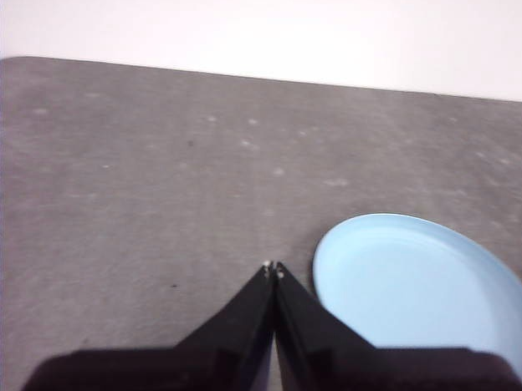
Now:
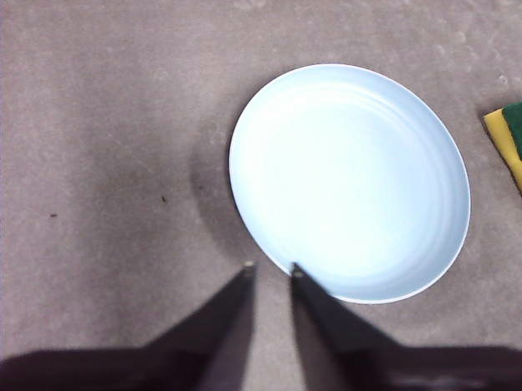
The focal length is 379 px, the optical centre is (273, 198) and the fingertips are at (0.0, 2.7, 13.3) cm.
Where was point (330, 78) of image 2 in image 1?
[398, 225]
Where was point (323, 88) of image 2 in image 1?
[391, 231]
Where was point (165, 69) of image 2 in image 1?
[271, 211]
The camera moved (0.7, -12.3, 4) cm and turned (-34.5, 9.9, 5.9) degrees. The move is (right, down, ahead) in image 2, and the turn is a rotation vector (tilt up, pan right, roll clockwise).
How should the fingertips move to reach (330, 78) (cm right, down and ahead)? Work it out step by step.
Same point in image 1: (398, 225)
Lens distortion: small
Corrected for the turn = (398, 225) rotated by (34.5, -9.9, -5.9) degrees = (330, -32)
Shift in y = -32 - 78 = -110 px
Pixels from centre = -32 - 198 = -230 px
Depth = (focal length * move down - pixels from centre * move ahead) / shift = (379 * (-12.3) - (-230) * 4) / (-110) = (-4661.7 - (-920)) / (-110) = -3741.7 / (-110) = 34.0 cm
Right of the camera = (x - centre x) * depth / focal length = (330 - 273) * 34.0 / 379 = 5.1 cm
Down from the camera = (y - centre y) * depth / focal length = (78 - 198) * 34.0 / 379 = -10.8 cm
From the fingertips = (right, down, depth) - fingertips = (5.1, -10.8, 34.0) - (0.0, 2.7, 13.3) = (5.1, -13.5, 20.7) cm
Would the fingertips close on that exact spot? no
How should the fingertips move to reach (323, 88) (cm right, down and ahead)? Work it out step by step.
Same point in image 1: (391, 231)
Lens distortion: small
Corrected for the turn = (391, 231) rotated by (34.5, -9.9, -5.9) degrees = (323, -24)
Shift in y = -24 - 88 = -112 px
Pixels from centre = -24 - 198 = -222 px
Depth = (focal length * move down - pixels from centre * move ahead) / shift = (379 * (-12.3) - (-222) * 4) / (-112) = (-4661.7 - (-888)) / (-112) = -3773.7 / (-112) = 33.7 cm
Right of the camera = (x - centre x) * depth / focal length = (323 - 273) * 33.7 / 379 = 4.4 cm
Down from the camera = (y - centre y) * depth / focal length = (88 - 198) * 33.7 / 379 = -9.8 cm
From the fingertips = (right, down, depth) - fingertips = (4.4, -9.8, 33.7) - (0.0, 2.7, 13.3) = (4.4, -12.5, 20.4) cm
Would the fingertips close on that exact spot? no
